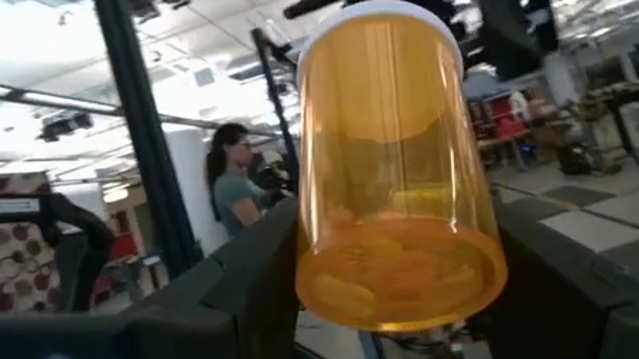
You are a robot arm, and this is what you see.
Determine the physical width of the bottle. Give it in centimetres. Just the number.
3.9
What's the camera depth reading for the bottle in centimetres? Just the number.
9.0
